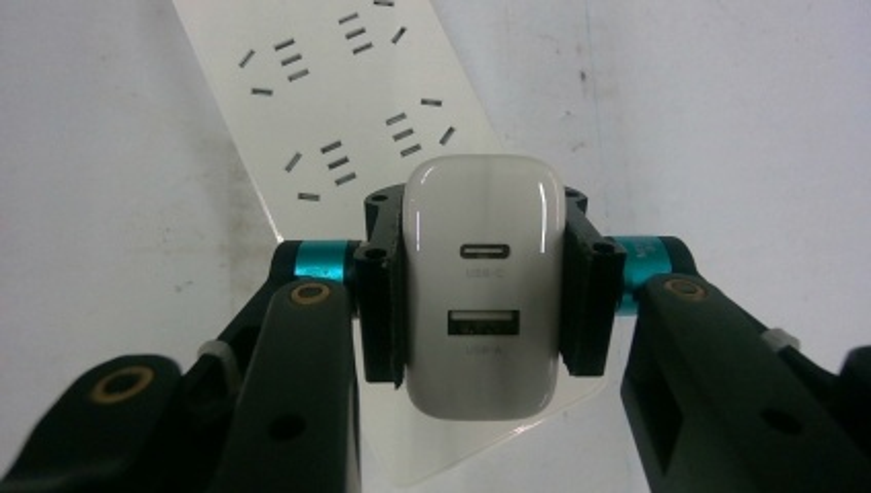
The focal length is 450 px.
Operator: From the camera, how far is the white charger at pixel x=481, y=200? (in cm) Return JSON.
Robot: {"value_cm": 9.2}
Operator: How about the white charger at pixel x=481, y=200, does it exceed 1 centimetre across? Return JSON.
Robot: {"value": true}
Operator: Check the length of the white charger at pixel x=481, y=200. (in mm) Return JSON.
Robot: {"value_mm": 56}
